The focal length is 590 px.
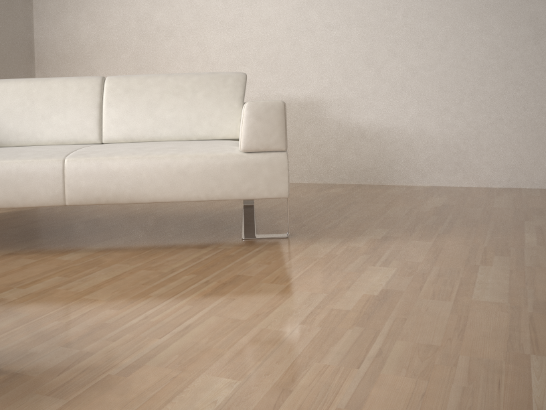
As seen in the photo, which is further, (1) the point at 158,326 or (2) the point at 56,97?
(2) the point at 56,97

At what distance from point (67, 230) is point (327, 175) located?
75.6 inches

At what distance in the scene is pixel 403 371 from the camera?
130 cm

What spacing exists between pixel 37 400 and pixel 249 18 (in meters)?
3.42

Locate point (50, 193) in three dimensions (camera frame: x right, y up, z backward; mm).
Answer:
(-874, 43, -2307)

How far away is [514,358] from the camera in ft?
4.41

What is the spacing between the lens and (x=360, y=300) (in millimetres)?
1733

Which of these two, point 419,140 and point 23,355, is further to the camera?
point 419,140

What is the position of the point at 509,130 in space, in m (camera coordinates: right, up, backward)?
(1.46, 0.46, -3.63)

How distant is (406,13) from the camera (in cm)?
373

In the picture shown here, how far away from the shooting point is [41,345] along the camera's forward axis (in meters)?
1.47

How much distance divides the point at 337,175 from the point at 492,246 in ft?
6.17

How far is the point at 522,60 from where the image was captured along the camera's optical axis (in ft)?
11.6

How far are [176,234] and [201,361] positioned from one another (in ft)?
4.35

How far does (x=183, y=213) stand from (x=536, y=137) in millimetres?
2163

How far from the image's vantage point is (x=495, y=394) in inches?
47.1

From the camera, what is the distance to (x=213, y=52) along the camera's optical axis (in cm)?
431

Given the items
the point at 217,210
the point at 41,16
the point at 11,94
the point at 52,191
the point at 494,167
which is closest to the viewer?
the point at 52,191

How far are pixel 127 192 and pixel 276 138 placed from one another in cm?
62

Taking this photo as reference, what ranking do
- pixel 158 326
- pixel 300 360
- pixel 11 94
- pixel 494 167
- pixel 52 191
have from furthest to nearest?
pixel 494 167 > pixel 11 94 > pixel 52 191 > pixel 158 326 > pixel 300 360

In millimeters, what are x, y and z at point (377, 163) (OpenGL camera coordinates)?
(705, 283, -3979)

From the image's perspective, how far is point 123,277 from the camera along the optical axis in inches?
79.3

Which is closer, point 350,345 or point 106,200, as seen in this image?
point 350,345
